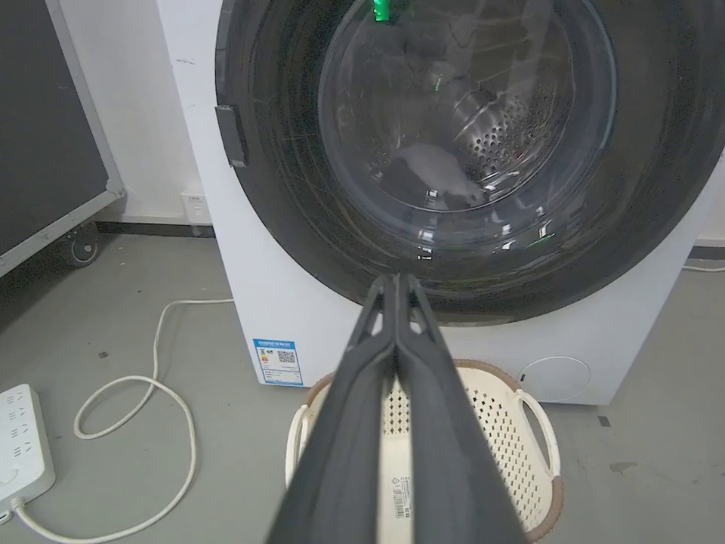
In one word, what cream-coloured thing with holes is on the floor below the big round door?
Basket
Camera distance of the door at pixel (464, 112)? (Unit: metres) A rough figure will do. Leave out the unit.
0.41
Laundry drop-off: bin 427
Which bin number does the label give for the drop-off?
bin 427
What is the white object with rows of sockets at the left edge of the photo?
a power strip
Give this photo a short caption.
Gripper facing a front-loading washing machine
